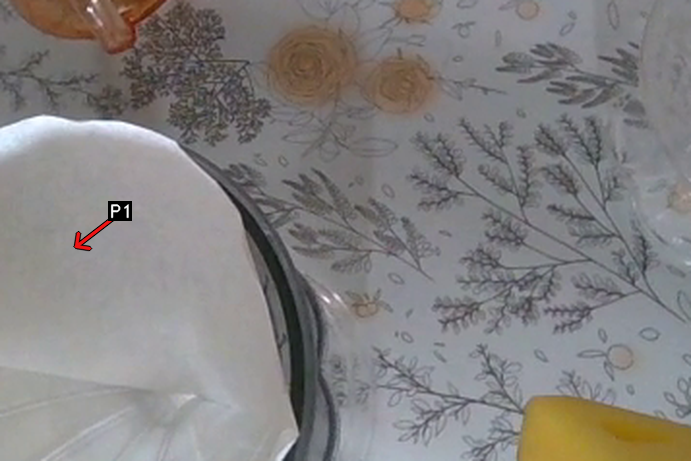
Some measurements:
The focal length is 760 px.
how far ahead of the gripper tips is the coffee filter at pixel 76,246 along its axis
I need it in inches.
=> 3.1 in
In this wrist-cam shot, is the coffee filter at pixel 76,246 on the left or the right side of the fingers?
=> Left
